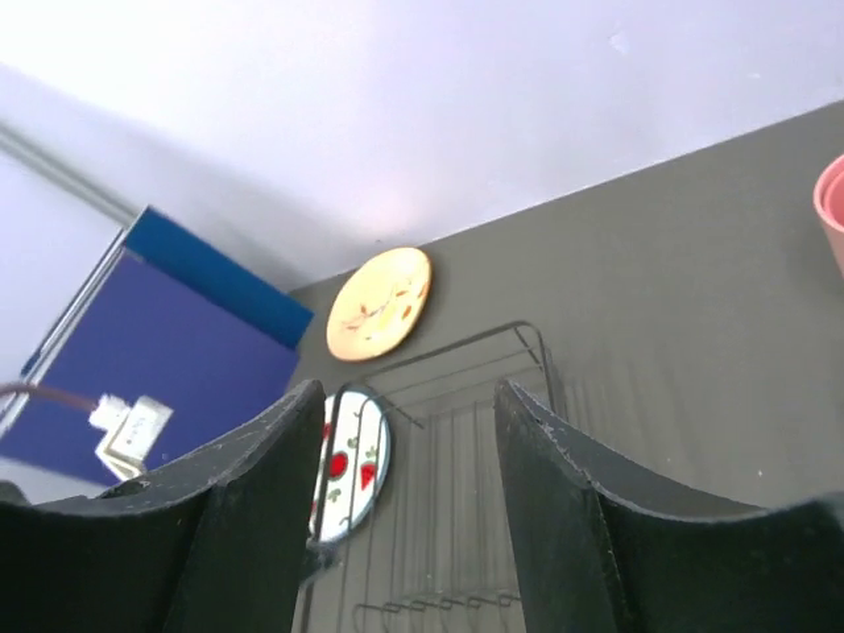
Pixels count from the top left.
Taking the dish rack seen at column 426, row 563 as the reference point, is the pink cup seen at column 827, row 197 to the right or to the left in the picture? right
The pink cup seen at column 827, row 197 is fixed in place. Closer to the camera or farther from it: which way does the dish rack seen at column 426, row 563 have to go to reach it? closer
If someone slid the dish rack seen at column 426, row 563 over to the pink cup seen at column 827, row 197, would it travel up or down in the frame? up
